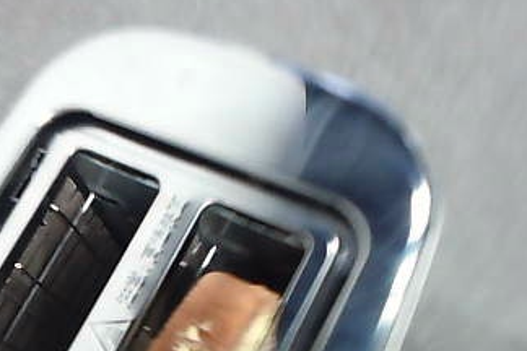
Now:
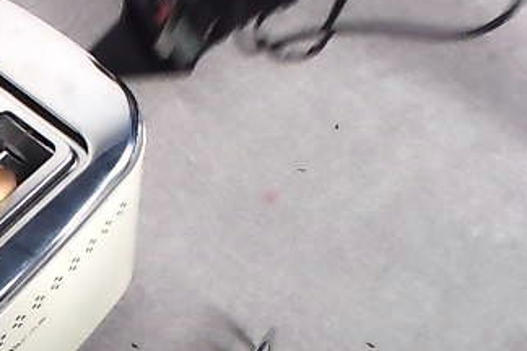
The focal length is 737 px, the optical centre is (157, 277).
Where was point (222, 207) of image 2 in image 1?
[483, 190]
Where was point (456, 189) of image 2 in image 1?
out of view
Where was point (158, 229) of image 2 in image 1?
hidden
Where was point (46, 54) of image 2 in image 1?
[241, 94]
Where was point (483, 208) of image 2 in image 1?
out of view
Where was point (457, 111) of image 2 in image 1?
out of view
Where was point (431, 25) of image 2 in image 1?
out of view
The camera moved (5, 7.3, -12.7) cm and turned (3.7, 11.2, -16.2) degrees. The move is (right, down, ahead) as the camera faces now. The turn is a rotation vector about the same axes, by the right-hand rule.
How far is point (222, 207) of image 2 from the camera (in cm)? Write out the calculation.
In image 1: (483, 190)
Lens distortion: small
With the camera's turn undone = (483, 190) rotated by (-3.7, -11.2, 16.2) degrees = (328, 310)
Parallax in x = 328 - 222 = 106 px
Pixels from centre = 328 - 157 = 171 px
Depth = (focal length * move right - pixels from centre * move ahead) / parallax = (737 * 5 - 171 * (-12.7)) / 106 = (3685 - (-2171.7)) / 106 = 5856.7 / 106 = 55.3 cm
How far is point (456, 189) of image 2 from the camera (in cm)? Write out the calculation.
In image 1: out of view, so can't triangulate
Depth by eye ≈ 57.6 cm
